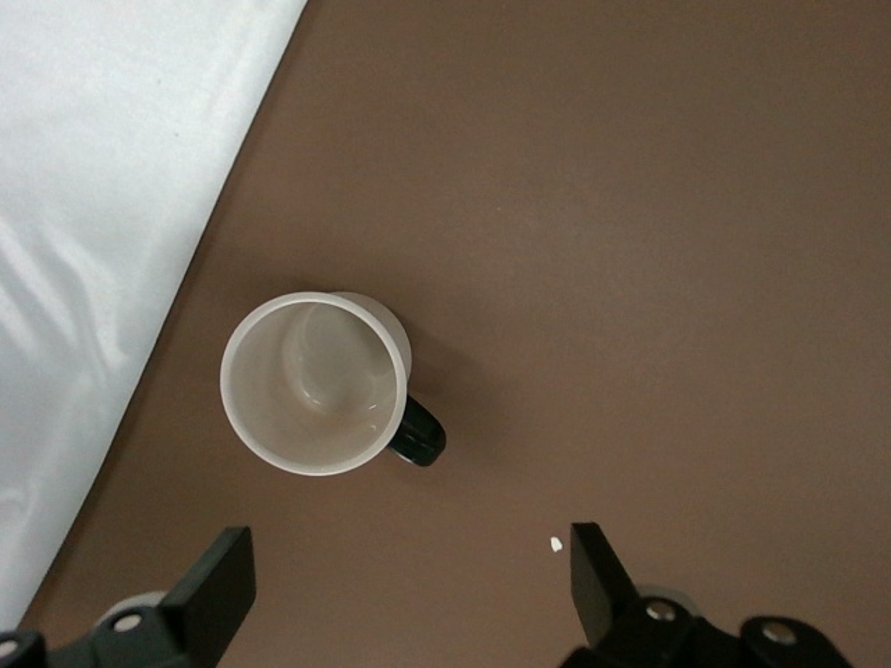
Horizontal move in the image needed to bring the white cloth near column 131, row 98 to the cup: right.
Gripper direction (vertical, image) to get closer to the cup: up.
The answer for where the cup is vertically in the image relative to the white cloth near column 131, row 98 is down.
